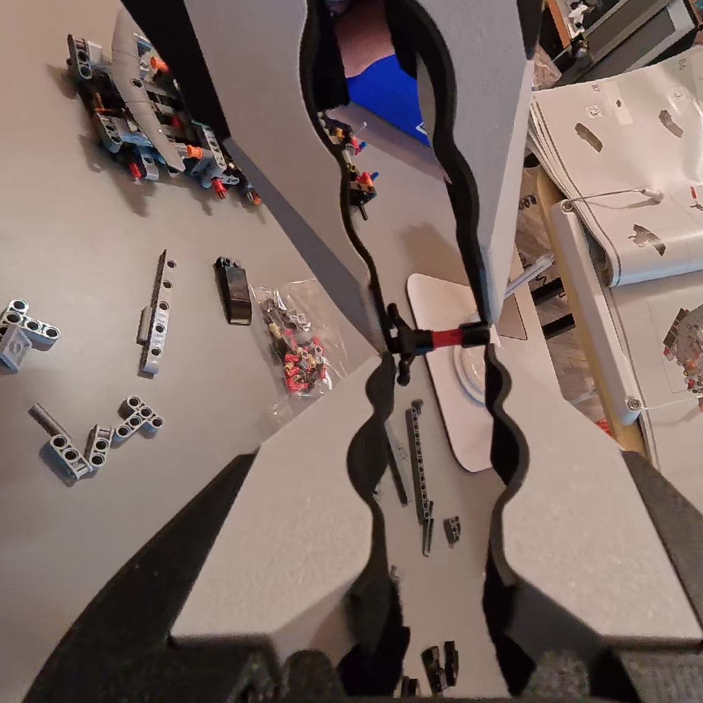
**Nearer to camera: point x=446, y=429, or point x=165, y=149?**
point x=165, y=149

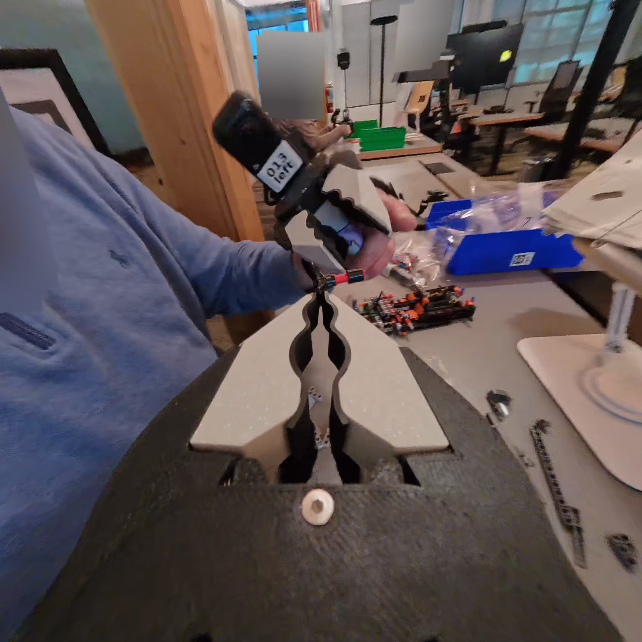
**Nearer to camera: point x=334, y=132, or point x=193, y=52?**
point x=193, y=52

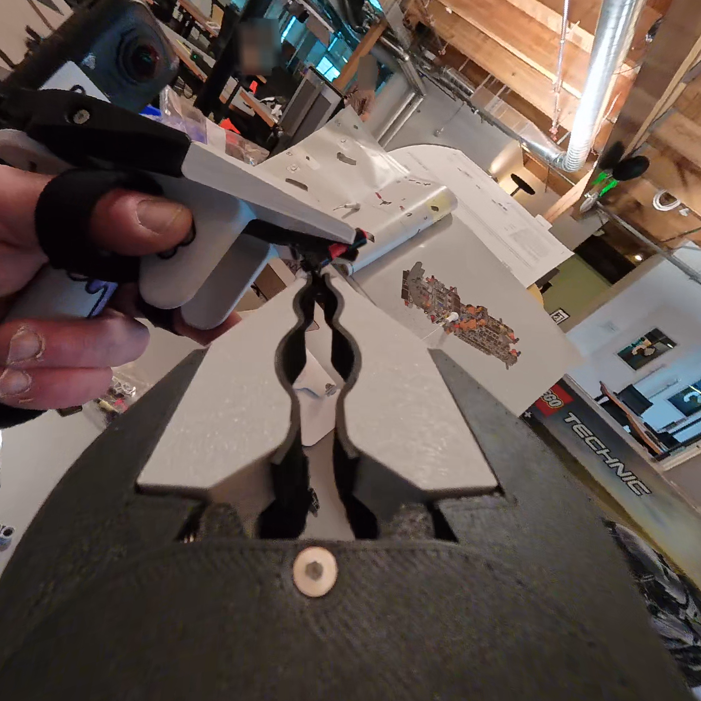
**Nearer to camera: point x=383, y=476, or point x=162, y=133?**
point x=383, y=476

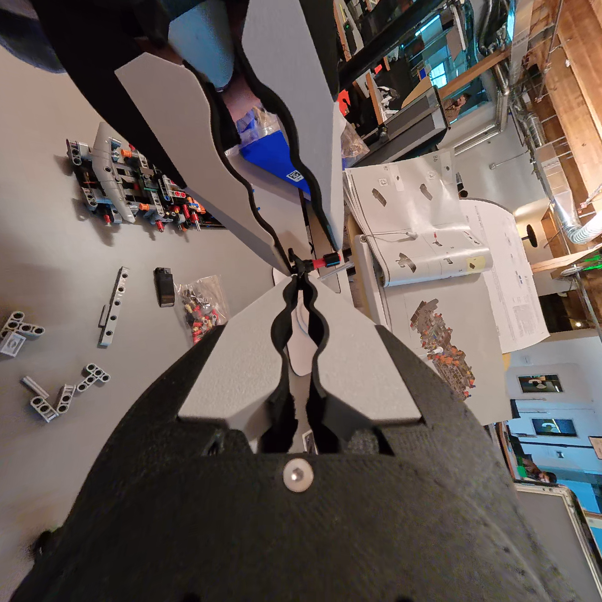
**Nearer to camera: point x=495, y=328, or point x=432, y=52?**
point x=495, y=328

